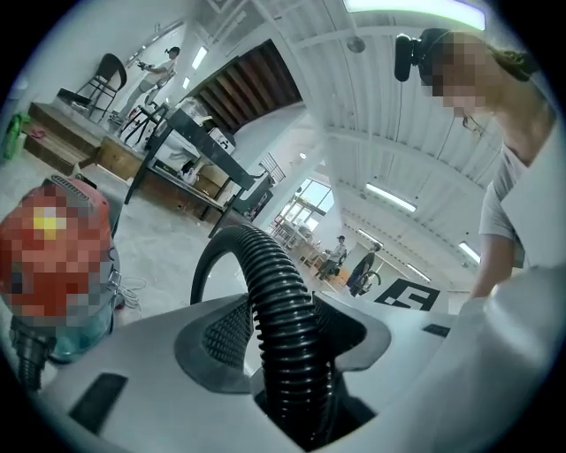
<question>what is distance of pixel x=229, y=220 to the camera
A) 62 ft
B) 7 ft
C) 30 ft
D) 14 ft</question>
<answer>B</answer>
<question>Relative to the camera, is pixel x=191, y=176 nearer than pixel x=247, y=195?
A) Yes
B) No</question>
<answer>A</answer>
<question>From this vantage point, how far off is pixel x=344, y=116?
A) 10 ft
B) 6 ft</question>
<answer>B</answer>
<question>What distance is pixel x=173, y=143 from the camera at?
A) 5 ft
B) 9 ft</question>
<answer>A</answer>
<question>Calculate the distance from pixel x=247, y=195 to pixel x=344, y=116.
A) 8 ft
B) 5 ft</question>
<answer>A</answer>
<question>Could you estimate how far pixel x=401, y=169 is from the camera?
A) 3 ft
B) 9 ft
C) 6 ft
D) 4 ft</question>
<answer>C</answer>
